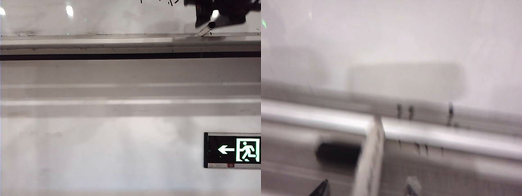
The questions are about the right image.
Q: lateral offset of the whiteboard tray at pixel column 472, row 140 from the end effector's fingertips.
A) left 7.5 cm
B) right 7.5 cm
B
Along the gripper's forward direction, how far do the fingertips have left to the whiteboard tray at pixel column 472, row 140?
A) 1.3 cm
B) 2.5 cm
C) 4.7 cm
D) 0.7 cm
C
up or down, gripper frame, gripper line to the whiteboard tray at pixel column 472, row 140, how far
Up 0.1 cm
